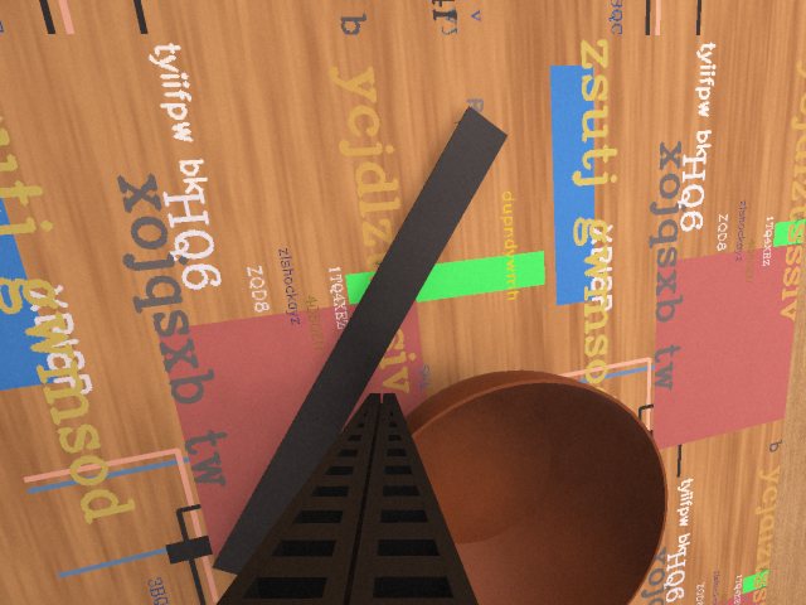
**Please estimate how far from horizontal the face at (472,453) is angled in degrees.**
About 0 deg.

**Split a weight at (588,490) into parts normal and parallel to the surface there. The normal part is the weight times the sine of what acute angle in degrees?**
About 38 deg.

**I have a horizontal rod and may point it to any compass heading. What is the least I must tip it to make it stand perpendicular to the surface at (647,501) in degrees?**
About 7 deg.

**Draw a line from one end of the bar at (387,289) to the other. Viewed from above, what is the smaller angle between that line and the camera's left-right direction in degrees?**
About 60 deg.

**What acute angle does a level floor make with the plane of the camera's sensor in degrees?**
About 13 deg.

